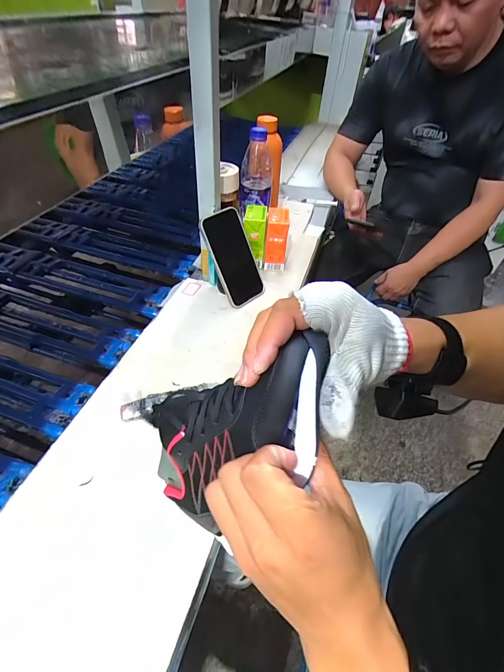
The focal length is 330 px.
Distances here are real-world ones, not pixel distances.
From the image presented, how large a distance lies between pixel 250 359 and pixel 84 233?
30.98 inches

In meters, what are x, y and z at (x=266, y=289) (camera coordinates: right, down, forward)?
(0.028, -0.089, 0.635)

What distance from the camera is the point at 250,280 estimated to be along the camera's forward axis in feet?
1.979

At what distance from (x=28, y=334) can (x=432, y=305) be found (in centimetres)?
93.8

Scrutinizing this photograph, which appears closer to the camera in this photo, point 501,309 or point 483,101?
point 501,309

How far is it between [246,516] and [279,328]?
12.0 cm

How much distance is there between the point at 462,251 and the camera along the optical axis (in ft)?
2.978

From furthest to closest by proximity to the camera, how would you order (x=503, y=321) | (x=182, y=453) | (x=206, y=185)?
(x=206, y=185), (x=503, y=321), (x=182, y=453)

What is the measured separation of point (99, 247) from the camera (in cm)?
82.1

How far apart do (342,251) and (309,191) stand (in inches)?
8.11

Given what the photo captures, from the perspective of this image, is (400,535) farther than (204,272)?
No

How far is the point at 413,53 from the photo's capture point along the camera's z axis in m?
0.799

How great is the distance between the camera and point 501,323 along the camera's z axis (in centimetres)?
35.6

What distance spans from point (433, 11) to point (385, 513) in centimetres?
95.4

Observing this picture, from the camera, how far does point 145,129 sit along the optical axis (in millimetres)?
659

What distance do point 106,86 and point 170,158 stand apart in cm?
85.7

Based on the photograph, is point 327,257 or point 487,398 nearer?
point 487,398

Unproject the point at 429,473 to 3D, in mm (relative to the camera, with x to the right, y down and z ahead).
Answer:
(610, 473, 1142)

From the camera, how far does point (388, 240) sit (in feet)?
3.379

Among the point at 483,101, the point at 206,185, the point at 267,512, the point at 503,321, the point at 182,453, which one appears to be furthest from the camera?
the point at 483,101

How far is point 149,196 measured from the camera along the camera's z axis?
1.035 meters

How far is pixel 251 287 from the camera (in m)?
0.605

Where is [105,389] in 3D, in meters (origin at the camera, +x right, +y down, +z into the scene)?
(-0.211, 0.077, 0.481)
